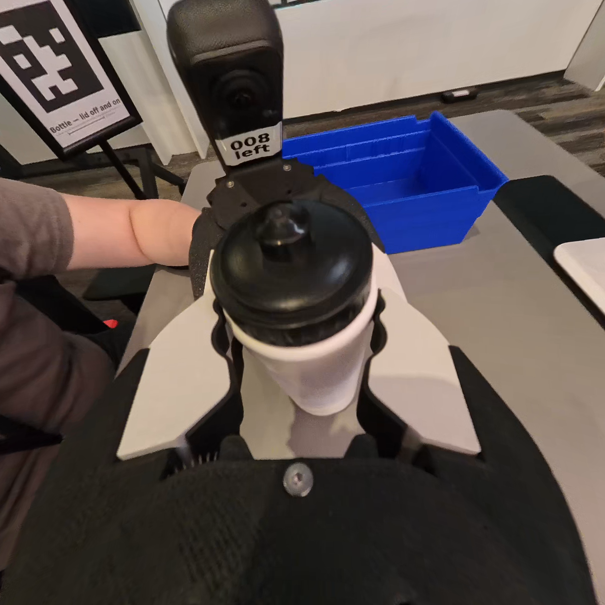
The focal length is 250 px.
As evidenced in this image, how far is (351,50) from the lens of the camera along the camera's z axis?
6.936ft

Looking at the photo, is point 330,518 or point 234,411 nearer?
point 330,518

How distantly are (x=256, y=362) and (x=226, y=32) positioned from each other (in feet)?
0.92

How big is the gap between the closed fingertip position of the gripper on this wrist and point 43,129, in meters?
0.87

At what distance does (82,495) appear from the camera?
5.1 centimetres

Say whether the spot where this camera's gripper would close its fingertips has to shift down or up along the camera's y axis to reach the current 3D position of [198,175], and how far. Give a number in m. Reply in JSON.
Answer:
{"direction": "up", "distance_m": 0.296}

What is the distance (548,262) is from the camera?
339 mm

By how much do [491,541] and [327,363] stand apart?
0.07 meters

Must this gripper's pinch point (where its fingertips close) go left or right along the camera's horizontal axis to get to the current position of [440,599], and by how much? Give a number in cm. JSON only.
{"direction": "right", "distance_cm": 2.2}

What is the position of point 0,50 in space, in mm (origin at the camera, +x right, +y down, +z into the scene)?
(-609, -508, 512)

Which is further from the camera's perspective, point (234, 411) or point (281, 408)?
point (281, 408)

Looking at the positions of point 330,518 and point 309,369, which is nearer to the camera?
point 330,518

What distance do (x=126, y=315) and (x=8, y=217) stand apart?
1.22 metres

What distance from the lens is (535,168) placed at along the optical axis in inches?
17.85

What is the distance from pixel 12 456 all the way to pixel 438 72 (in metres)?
3.35

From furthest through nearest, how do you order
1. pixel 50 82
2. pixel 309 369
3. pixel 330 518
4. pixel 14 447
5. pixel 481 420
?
pixel 50 82
pixel 14 447
pixel 309 369
pixel 481 420
pixel 330 518

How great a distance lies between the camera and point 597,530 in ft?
0.64

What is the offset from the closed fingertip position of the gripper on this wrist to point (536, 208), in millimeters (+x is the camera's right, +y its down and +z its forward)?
(369, -142, 254)

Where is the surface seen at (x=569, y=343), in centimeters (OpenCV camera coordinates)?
(29.2, 4.4, 27.7)

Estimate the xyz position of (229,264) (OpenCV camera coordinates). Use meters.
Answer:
(-0.027, -0.014, 0.095)

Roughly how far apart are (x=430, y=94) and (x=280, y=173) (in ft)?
10.43

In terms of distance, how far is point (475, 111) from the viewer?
218.5 cm

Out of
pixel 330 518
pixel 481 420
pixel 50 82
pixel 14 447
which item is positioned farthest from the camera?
pixel 50 82

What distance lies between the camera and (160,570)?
0.04m

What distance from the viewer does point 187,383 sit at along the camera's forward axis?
0.247ft

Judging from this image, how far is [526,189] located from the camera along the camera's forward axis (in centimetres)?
42.6

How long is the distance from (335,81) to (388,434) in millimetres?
2993
